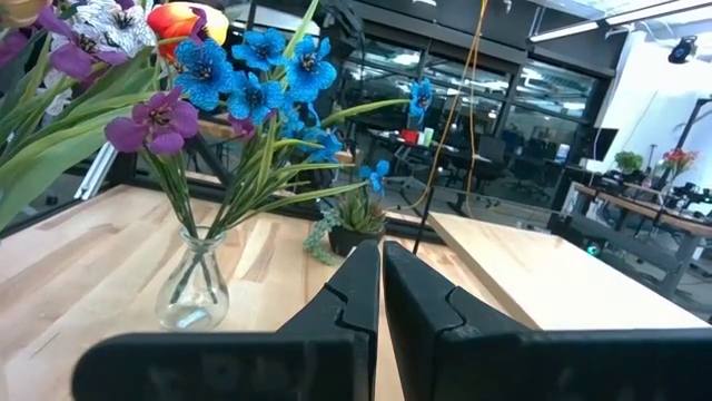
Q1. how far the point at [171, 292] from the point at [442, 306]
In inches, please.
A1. ~14.8 inches.

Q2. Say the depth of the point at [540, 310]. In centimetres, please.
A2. ~26.0 centimetres.

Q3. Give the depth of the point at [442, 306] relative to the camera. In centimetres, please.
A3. ~6.7 centimetres.

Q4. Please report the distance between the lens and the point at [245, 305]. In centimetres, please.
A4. ~42.4 centimetres.

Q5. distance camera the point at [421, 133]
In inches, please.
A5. ~161.8 inches.

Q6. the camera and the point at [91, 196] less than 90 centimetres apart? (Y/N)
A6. Y.

